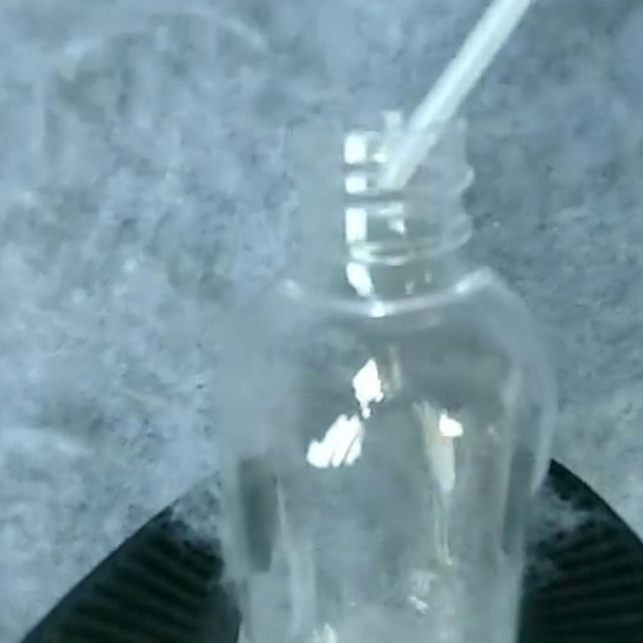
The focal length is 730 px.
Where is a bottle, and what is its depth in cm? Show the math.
Location: (387, 392)
Endpoints: (221, 435), (551, 435)
Size in the image = 551 - 221 = 330 px
Real size ≈ 5.6 cm
Depth = focal length × real size / size in the image = 730 × 5.6 / 330 = 12.4 cm
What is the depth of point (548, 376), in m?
0.122
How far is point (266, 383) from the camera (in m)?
0.113
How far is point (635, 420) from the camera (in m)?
0.136
